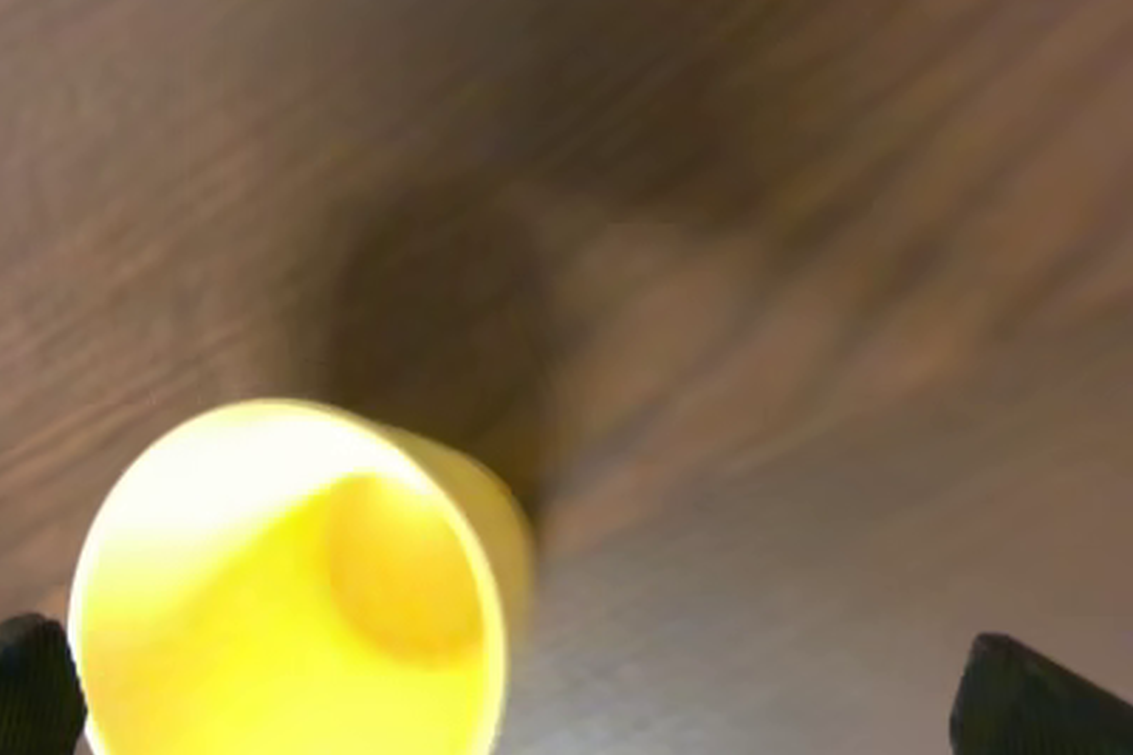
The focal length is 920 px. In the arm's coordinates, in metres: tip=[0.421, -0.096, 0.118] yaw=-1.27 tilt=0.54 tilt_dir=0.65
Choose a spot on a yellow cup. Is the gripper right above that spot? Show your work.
Yellow cup: pixel (300, 583)
Going straight down, the gripper lands at: (614, 554)
Offset right in the image ~ -0.072 m
Offset up in the image ~ -0.007 m
Image right, in the arm's axes = (cos(yaw), sin(yaw)) = (cos(-1.27), sin(-1.27)) = (0.296, -0.955)
Image up, in the arm's axes = (-sin(yaw), cos(yaw)) = (0.955, 0.296)
Move = offset right * image right + offset up * image up = -0.072 * (0.296, -0.955) + (-0.007) * (0.955, 0.296) = (-0.028, 0.067) m
Target = tip + move = (0.421, -0.096) + (-0.028, 0.067) = (0.393, -0.029) m
Distance to move = sqrt((-0.028)**2 + 0.067**2) = 0.073 m
Lined up (within 0.02 m)? 0.073 >= 0.02, so no
